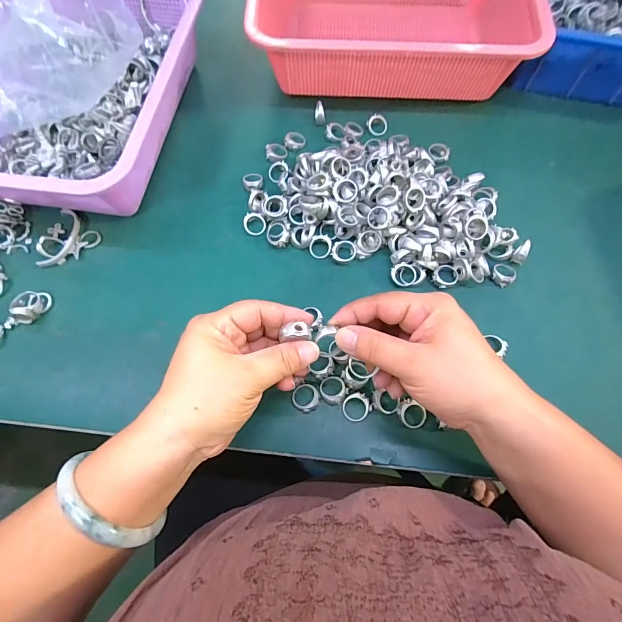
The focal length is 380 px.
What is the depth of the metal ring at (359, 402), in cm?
30.8
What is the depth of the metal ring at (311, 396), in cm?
30.9
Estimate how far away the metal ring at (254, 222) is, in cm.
37.4
